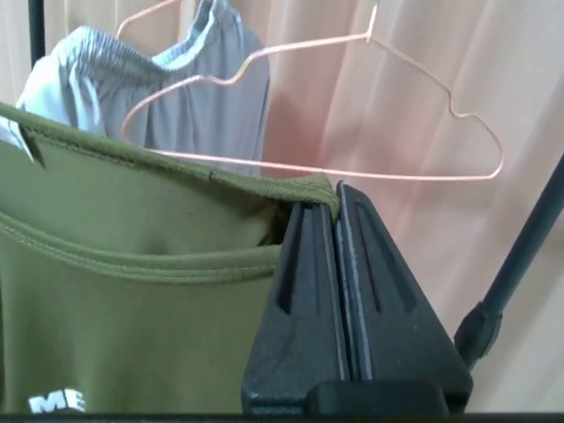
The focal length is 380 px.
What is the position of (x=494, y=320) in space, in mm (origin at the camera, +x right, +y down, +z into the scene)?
(204, 105, 353)

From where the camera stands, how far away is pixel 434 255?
64.1 centimetres

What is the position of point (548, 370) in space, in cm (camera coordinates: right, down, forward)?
(46.5, 27.9, 63.3)

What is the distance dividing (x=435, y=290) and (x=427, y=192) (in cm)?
18.7

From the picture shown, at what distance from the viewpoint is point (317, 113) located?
24.74 inches

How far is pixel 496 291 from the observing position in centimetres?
35.4

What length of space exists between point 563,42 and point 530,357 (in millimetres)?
511

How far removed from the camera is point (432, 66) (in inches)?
20.97

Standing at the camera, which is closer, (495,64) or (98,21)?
(495,64)

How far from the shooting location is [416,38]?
529 mm

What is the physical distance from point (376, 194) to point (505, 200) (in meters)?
0.198

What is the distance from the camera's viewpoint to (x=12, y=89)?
922mm

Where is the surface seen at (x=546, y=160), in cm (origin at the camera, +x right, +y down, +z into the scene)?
(36.9, -7.1, 50.6)

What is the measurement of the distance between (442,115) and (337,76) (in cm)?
17.1

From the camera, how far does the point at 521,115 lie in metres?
0.505

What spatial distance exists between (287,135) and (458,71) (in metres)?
0.289

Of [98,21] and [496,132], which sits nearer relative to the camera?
[496,132]

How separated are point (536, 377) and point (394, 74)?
22.97 inches

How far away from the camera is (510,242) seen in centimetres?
56.8

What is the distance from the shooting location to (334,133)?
2.071ft
